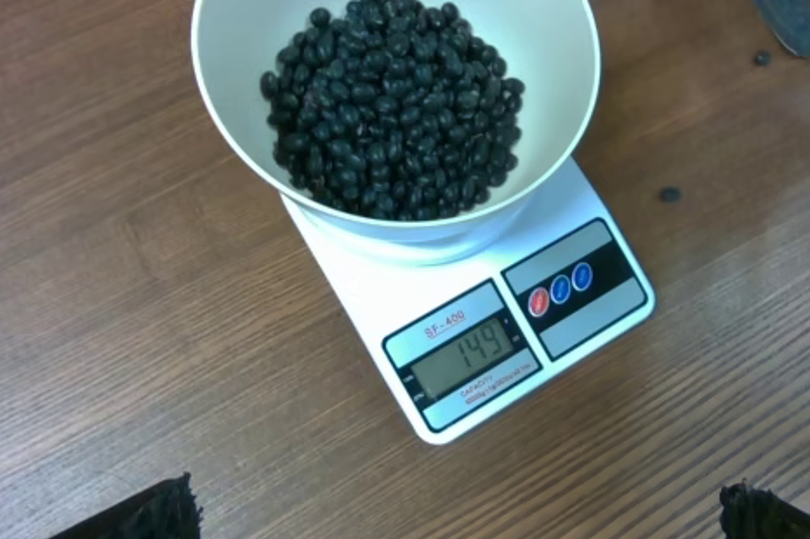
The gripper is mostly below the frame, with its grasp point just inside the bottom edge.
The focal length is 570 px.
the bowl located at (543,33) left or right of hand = right
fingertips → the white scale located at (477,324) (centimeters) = 20.2
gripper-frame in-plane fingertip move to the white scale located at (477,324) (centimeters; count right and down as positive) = (0.3, 6.3)
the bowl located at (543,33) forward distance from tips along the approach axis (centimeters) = 23.6
